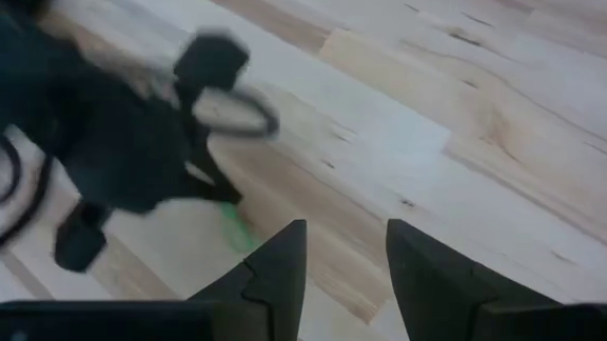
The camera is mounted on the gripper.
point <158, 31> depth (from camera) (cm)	39.5
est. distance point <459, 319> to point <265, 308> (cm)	3.6
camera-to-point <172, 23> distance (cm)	39.2
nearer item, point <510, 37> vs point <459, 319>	point <459, 319>
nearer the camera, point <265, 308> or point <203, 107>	point <265, 308>
